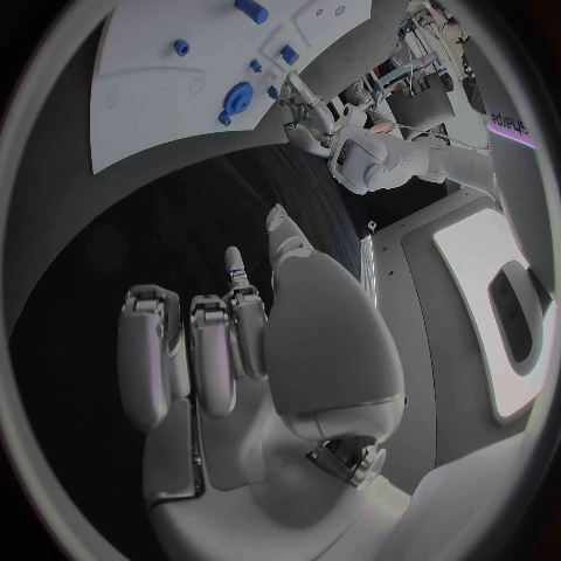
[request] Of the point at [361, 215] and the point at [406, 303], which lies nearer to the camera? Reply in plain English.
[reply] Pretty sure it's the point at [406, 303].
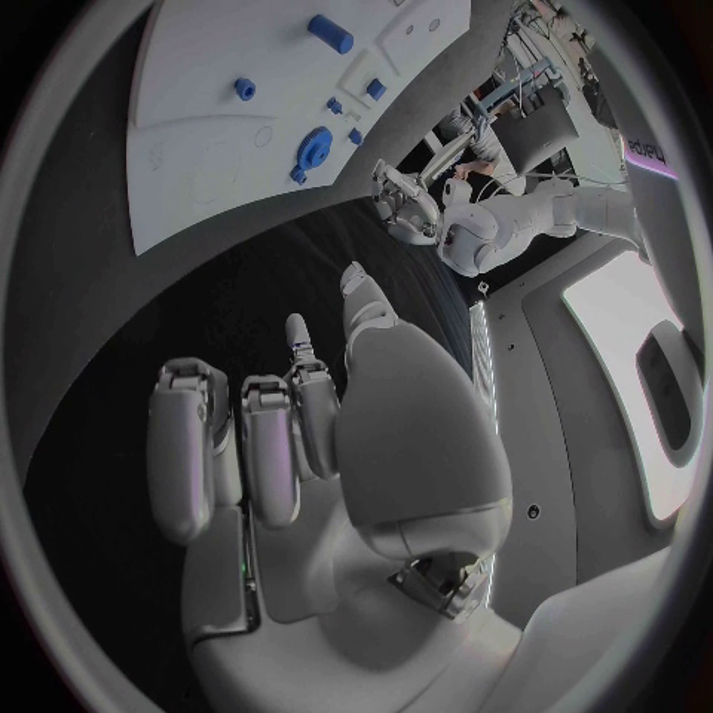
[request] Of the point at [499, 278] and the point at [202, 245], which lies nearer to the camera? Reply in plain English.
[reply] Pretty sure it's the point at [202, 245].
